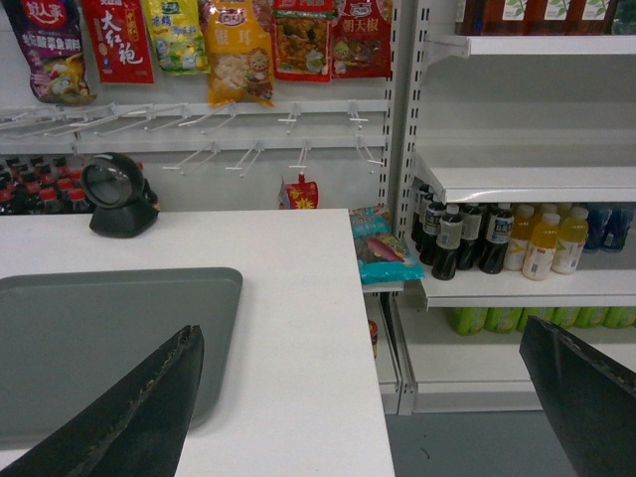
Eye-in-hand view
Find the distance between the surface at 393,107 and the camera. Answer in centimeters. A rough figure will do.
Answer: 110
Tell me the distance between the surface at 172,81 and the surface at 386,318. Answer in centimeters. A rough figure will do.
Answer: 95
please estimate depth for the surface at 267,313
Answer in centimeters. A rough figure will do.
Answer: 50
